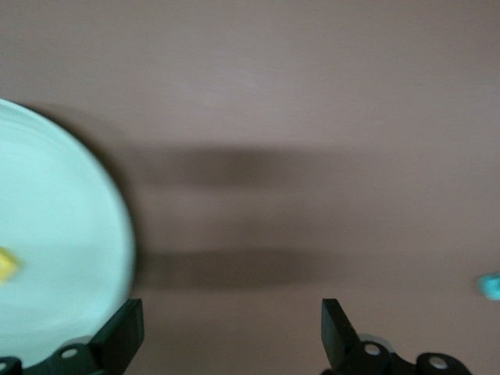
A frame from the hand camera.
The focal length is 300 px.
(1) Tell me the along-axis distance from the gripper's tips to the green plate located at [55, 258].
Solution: 2.4in.
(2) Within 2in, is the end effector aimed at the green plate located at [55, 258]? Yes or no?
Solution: No.
